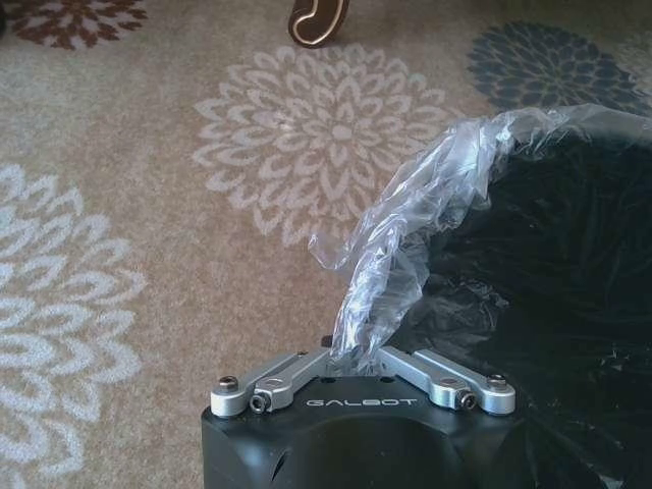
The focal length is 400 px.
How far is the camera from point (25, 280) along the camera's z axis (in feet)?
1.50

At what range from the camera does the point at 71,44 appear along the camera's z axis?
632 mm

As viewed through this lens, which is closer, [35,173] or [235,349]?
[235,349]

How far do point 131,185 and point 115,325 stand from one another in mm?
193

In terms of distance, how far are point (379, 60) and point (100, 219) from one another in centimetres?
53.8

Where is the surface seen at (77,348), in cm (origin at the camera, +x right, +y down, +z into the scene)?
(-27.4, 10.8, 43.5)

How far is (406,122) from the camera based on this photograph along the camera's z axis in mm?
666

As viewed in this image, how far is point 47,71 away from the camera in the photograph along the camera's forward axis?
0.60 meters

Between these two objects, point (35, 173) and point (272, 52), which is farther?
point (272, 52)

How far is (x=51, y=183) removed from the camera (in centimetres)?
51.9

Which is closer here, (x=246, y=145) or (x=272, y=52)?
(x=246, y=145)

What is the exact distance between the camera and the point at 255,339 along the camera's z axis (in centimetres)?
47.0

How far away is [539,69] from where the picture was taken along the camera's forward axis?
0.79 m

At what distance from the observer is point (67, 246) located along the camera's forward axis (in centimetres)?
48.5

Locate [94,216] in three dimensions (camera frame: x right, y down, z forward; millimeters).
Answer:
(-298, -43, 508)

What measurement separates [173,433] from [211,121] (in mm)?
430

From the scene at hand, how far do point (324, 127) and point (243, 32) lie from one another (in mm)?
251
